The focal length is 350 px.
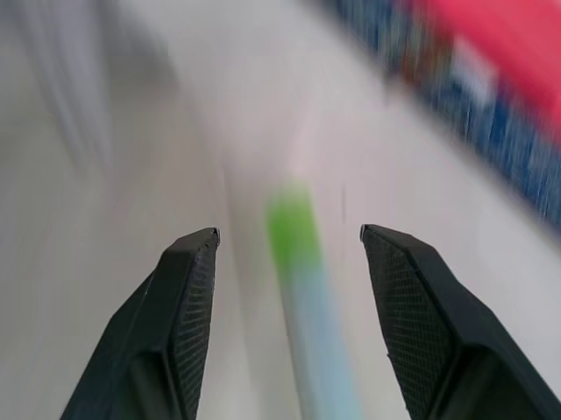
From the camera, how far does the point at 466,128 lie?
0.849ft

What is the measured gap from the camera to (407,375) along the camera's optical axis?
0.239ft

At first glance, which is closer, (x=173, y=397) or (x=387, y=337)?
(x=173, y=397)

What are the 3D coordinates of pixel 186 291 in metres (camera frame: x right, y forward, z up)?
(-0.018, 0.068, -0.016)

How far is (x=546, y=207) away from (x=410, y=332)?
0.796 ft

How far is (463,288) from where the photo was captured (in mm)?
65

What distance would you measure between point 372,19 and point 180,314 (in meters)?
0.280

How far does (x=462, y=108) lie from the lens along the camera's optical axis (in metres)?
0.256

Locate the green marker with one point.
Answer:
(301, 279)

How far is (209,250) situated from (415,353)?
0.170 feet

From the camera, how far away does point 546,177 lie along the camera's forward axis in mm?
241

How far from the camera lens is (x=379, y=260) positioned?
8.9 cm

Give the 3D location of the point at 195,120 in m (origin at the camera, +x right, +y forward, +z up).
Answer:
(-0.044, 0.183, 0.047)

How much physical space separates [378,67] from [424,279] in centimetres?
23.6

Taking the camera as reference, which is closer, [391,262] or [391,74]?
[391,262]

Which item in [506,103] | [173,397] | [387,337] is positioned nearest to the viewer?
[173,397]

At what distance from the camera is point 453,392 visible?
0.197ft

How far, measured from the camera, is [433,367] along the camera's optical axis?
0.063 meters
